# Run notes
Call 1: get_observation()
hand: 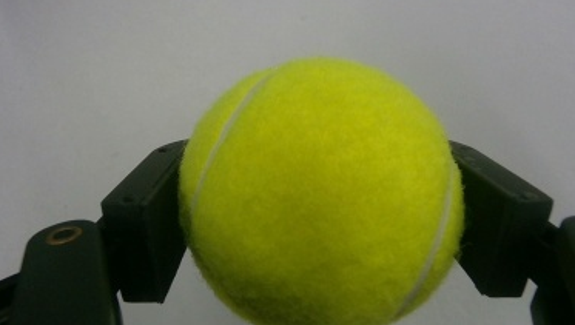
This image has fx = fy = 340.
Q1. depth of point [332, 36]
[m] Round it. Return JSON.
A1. {"answer_m": 0.22}

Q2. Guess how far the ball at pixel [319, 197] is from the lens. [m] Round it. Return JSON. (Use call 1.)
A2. {"answer_m": 0.06}

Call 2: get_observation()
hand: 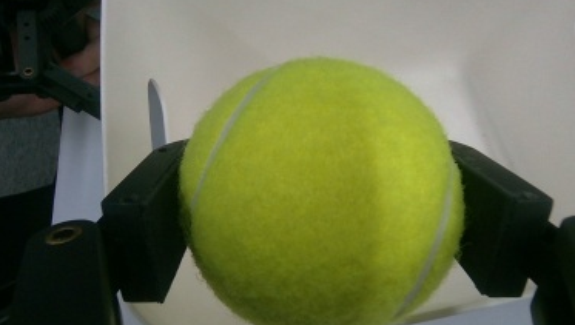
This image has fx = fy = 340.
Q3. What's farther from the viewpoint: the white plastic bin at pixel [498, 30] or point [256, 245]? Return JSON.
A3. {"answer": "white plastic bin at pixel [498, 30]"}

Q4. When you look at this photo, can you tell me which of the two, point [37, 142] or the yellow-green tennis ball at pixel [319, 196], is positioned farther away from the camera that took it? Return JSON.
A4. {"answer": "point [37, 142]"}

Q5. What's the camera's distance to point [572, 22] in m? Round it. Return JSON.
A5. {"answer_m": 0.21}

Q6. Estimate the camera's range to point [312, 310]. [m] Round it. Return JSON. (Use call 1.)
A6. {"answer_m": 0.07}

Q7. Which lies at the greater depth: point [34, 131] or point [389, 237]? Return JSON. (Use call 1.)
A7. {"answer": "point [34, 131]"}

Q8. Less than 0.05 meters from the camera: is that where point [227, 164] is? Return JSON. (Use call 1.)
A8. {"answer": false}

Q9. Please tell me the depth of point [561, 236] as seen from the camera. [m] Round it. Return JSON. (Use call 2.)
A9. {"answer_m": 0.07}

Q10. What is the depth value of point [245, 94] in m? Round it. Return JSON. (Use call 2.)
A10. {"answer_m": 0.08}

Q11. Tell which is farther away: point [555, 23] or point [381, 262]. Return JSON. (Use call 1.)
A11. {"answer": "point [555, 23]"}

